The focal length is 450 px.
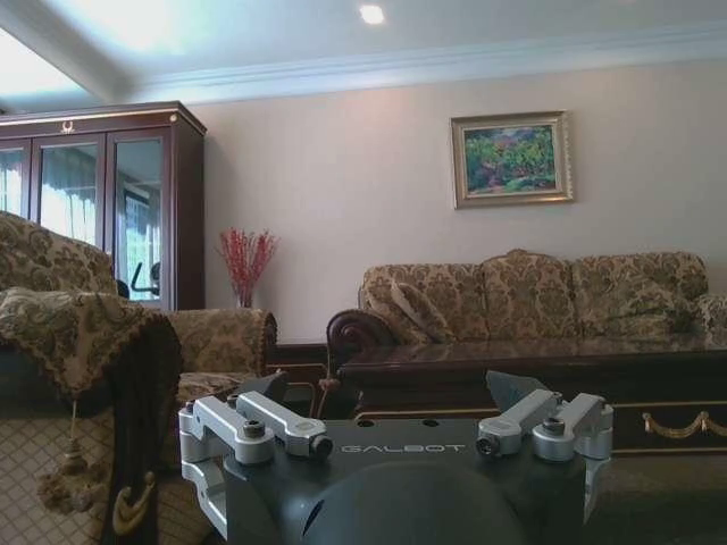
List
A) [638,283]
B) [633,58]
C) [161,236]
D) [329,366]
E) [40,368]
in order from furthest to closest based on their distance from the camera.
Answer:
[633,58] → [161,236] → [638,283] → [329,366] → [40,368]

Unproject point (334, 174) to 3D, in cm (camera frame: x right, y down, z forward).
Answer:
(-20.5, -71.5, 303.9)

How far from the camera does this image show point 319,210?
9.908 feet

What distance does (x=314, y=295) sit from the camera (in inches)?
116.56

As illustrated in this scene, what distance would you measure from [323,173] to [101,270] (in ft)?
5.63

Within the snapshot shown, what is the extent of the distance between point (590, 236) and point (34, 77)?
11.965 feet

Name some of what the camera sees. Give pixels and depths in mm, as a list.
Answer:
- painting [511, 157]: 2932 mm
- sofa [534, 298]: 2544 mm

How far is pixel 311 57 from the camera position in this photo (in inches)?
120.14

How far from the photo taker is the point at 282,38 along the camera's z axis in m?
2.83

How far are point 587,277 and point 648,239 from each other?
634 millimetres

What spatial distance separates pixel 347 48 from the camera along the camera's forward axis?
297.2 cm

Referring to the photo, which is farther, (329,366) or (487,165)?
(487,165)

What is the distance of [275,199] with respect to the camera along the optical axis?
305.3cm

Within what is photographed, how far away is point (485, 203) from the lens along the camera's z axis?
9.575 feet

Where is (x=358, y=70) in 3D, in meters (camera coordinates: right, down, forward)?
(-0.044, -1.449, 3.092)

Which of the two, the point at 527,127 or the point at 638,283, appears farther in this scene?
the point at 527,127

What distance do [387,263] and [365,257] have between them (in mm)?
156

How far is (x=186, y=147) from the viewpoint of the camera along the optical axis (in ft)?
9.33
